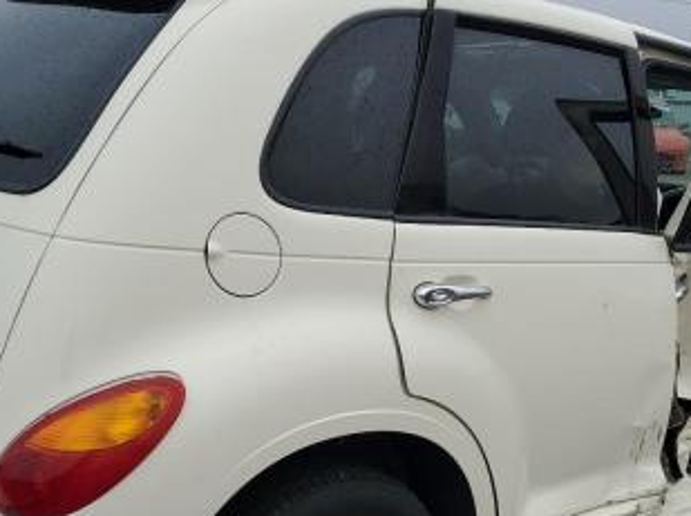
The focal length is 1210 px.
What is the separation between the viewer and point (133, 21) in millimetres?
2637

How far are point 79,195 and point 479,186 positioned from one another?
1005mm

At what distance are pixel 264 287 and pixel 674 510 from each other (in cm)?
170

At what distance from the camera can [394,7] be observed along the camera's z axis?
279 centimetres

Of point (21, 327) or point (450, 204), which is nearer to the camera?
point (21, 327)

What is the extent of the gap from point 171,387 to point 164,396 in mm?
22

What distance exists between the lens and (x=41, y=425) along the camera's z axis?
87.7 inches

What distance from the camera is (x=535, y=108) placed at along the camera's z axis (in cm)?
312

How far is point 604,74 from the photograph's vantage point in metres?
3.28

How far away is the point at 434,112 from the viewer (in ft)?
9.26

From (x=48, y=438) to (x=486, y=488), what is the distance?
1.11 m

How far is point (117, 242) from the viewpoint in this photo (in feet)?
7.58

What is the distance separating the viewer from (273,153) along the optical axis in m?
2.53

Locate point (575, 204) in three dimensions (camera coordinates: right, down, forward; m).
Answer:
(0.59, -0.14, 3.13)

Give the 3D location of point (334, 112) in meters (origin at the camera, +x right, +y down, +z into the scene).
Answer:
(-0.02, -0.31, 2.65)

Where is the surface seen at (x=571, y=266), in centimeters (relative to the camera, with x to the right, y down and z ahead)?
(56, 2, 302)

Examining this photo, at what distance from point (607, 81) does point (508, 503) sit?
1169mm

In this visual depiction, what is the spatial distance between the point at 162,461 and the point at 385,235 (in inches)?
28.6

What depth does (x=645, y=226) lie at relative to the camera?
3.28 meters

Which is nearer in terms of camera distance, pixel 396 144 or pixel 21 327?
pixel 21 327
